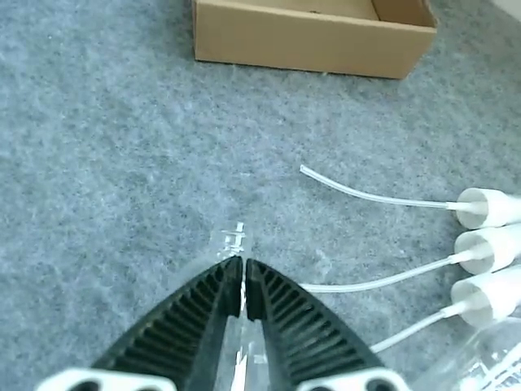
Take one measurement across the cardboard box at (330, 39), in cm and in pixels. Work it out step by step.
Physical span: about 14.9 cm
Opposite edges: (194, 39), (432, 39)
Span in pixels = 432 - 194 = 238 px
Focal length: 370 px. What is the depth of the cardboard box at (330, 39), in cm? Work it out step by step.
Distance from the camera = focal length * physical span / span in pixels = 370 * 14.9 / 238 = 23.2 cm
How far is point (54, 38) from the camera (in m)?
0.222
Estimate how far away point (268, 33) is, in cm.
21.9
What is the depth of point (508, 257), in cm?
18.4
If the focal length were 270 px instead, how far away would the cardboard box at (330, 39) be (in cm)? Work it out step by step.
Distance from the camera = focal length * physical span / span in pixels = 270 * 14.9 / 238 = 16.9 cm
